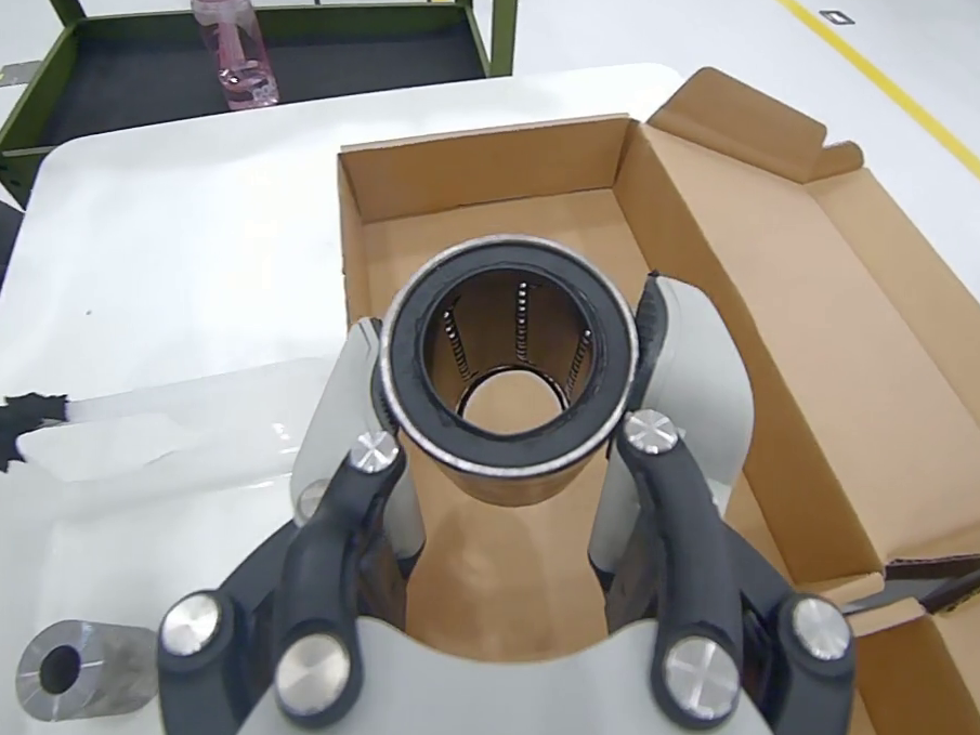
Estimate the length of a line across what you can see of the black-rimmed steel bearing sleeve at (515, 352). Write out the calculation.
Physical span ≈ 5.1 cm
Opposite edges: (426, 454), (592, 266)
Span in the image = √((592 − 426)² + (454 − 266)²) = 251 px
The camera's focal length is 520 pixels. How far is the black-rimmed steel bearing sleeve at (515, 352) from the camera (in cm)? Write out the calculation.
Distance from the camera = focal length × physical span ÷ span in the image = 520 × 5.1 ÷ 251 = 10.6 cm
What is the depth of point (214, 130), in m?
0.45
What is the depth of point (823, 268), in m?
0.38
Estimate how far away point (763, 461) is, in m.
0.28
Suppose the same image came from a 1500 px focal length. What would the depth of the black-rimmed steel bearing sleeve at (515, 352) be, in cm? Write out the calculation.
Distance from the camera = focal length × physical span ÷ span in the image = 1500 × 5.1 ÷ 251 = 30.5 cm
